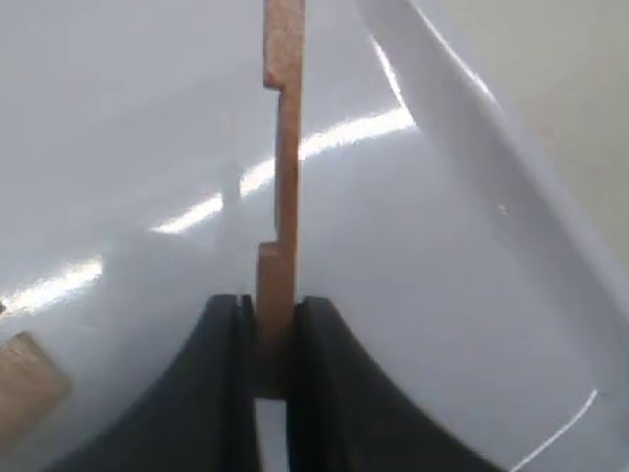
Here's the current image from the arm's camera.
**Quick check: how far is the spot at (561, 223) from the spot at (600, 447), in millimetres? Answer in JSON.**
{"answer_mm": 57}

**Quick check: how far is the spot at (43, 454) from the spot at (239, 82), in millimetres? Answer in JSON.**
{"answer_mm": 102}

**Quick check: how far is the spot at (407, 448) from the spot at (55, 7), in millimetres? Answer in JSON.**
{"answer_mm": 146}

**At what distance from the camera does the spot at (600, 447) appear, in millimetres? Answer in JSON.**
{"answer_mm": 185}

**The spot at (239, 82) — depth, in millimetres? Answer in JSON.**
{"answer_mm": 177}

**From where this photo was taken, how far away is the spot at (314, 156), in millimetres? Answer in JSON.**
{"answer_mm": 178}

